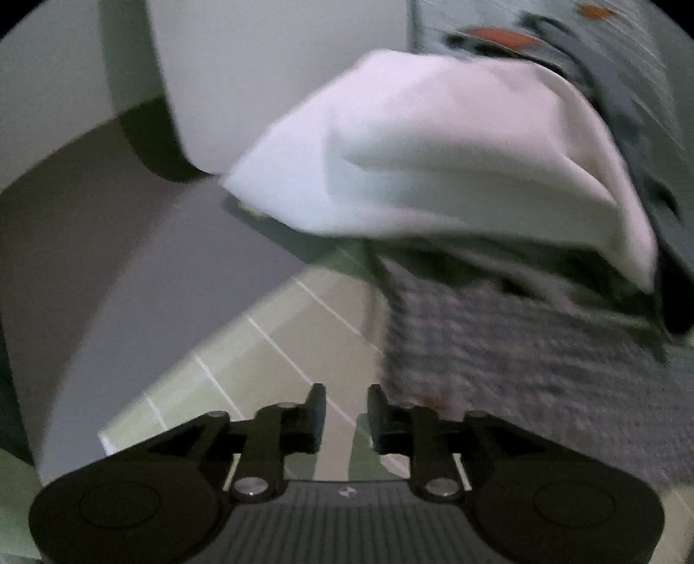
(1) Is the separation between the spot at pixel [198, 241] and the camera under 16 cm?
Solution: Nope.
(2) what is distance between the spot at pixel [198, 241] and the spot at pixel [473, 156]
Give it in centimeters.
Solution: Around 24.4 cm.
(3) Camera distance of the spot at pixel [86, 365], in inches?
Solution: Around 7.9 in.
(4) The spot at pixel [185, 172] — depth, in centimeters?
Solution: Around 33.9 cm.
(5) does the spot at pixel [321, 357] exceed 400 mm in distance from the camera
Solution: Nope.
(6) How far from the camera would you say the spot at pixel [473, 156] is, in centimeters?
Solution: Around 17.3 cm.
